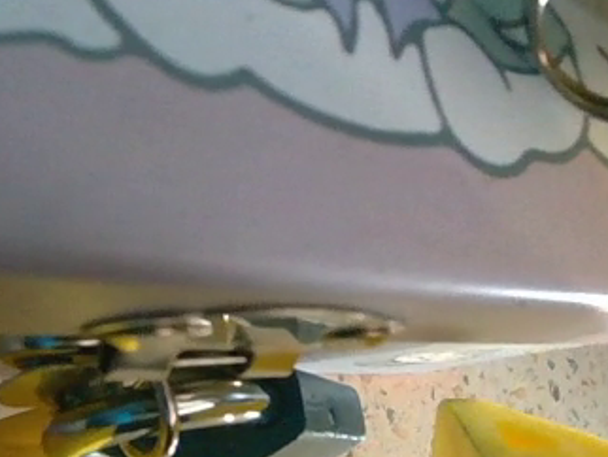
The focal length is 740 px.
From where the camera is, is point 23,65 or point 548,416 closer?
point 23,65

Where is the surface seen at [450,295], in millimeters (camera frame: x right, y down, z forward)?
(9, 4, 46)

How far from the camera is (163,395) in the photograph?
6.3cm

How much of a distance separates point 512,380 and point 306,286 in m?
0.125

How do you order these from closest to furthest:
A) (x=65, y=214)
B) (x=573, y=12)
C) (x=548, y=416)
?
(x=65, y=214) < (x=573, y=12) < (x=548, y=416)

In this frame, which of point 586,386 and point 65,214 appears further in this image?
point 586,386

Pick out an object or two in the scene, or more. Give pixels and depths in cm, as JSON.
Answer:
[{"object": "metal hasp", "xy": [210, 329], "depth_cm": 5.0}]

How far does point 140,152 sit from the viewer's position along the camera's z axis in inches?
1.53

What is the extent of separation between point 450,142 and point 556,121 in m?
0.012

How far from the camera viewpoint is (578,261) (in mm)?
53

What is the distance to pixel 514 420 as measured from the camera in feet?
0.281

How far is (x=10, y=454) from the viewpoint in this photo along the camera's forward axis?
0.075 meters

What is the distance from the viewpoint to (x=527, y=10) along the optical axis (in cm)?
5.6

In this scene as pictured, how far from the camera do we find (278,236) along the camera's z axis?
1.58 inches

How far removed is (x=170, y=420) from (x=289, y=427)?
18mm

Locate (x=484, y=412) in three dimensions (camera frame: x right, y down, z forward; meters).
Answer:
(0.020, 0.021, 0.087)

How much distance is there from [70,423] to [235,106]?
0.123 feet

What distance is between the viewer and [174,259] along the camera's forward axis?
0.037m
